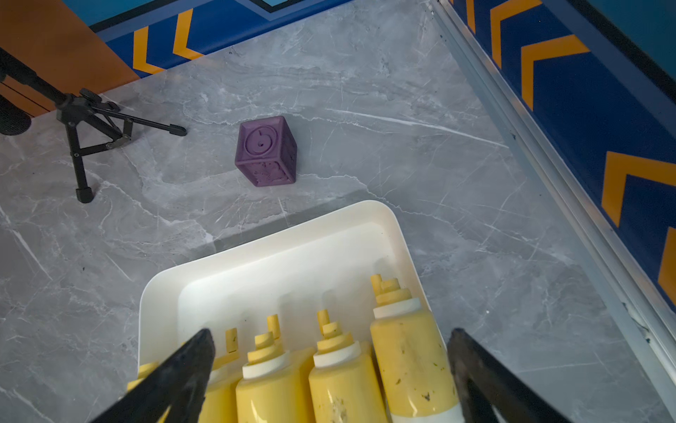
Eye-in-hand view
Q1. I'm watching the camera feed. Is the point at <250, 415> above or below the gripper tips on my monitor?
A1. The point at <250, 415> appears below the gripper tips in the picture.

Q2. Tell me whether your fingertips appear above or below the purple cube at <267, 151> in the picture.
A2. In the picture, the fingertips are below the purple cube at <267, 151>.

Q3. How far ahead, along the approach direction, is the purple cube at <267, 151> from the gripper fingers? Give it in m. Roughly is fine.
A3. Approximately 0.20 metres.

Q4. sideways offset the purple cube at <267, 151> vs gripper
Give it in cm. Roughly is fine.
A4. Roughly 7 centimetres to the left.

